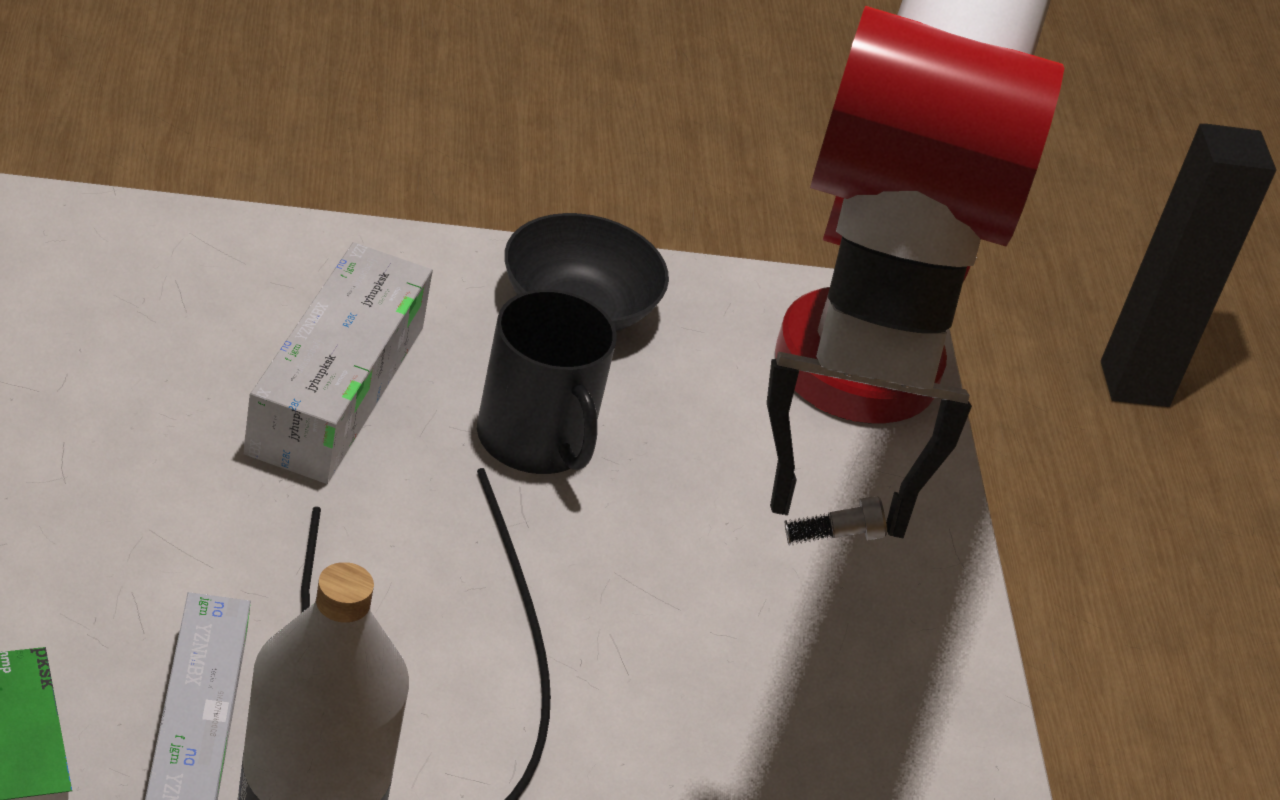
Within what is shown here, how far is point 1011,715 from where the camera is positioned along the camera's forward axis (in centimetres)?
177.6

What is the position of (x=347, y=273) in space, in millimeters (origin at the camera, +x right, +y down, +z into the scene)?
(-228, -99, 1904)

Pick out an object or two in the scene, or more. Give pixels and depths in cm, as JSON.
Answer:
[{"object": "bolt", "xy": [841, 523], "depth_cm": 142.3}, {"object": "bottle", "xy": [326, 700], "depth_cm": 134.2}]

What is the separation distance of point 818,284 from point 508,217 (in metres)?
1.262

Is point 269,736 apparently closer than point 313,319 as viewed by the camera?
Yes

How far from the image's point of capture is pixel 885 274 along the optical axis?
4.453ft

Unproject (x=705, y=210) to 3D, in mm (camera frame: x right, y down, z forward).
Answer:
(91, -265, 3410)

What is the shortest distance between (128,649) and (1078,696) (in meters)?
1.476

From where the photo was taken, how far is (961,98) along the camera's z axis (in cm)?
131.8

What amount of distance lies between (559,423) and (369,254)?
0.221 metres

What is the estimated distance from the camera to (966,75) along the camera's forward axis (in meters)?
1.324

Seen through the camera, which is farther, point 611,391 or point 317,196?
point 317,196

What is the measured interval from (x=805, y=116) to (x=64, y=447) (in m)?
2.000

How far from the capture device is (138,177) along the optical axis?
3232 mm

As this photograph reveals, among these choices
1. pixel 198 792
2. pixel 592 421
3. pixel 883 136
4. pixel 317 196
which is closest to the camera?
pixel 883 136

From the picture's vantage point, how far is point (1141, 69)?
3.899 metres

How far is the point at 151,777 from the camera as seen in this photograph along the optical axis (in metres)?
1.547

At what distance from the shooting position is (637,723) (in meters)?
1.704
